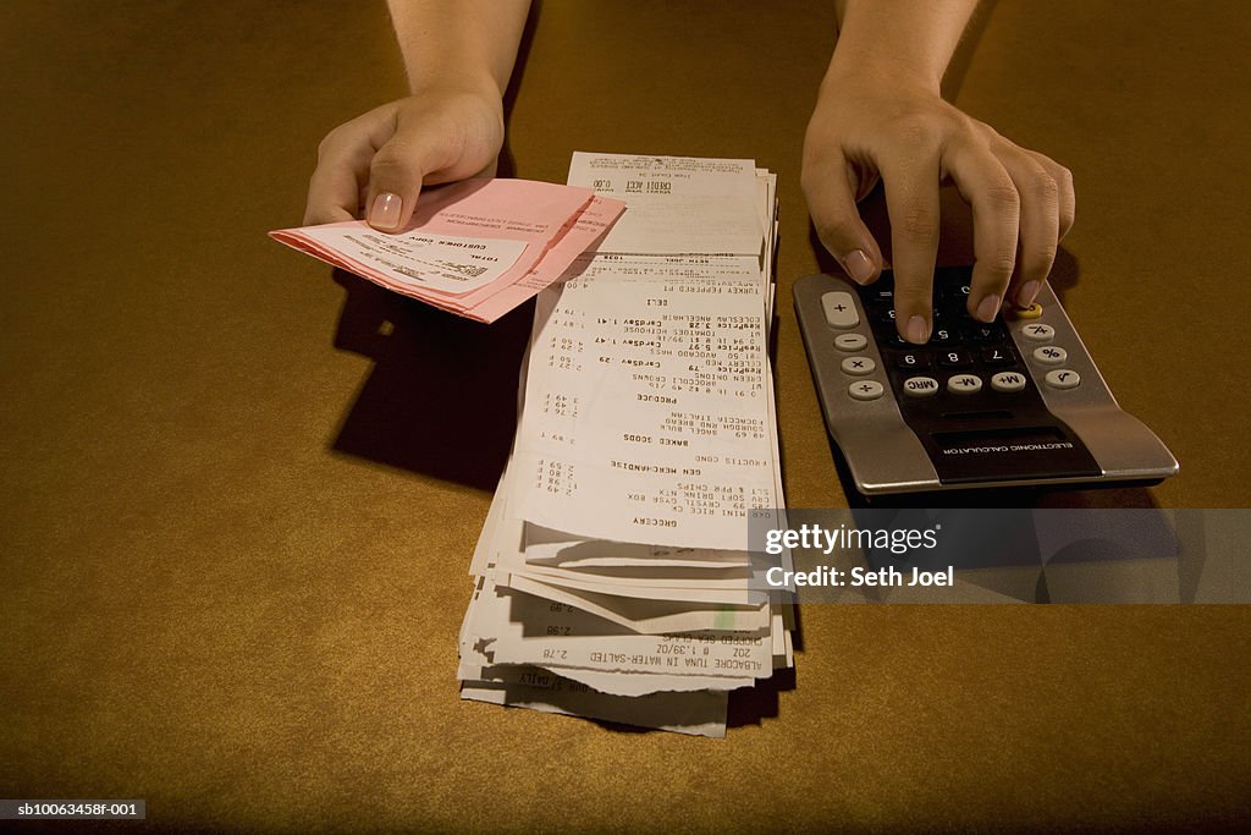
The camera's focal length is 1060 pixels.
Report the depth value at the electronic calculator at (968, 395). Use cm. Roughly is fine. approximately 42 centimeters
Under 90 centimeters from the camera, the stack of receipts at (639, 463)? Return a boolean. true
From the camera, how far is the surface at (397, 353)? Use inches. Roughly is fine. approximately 19 inches
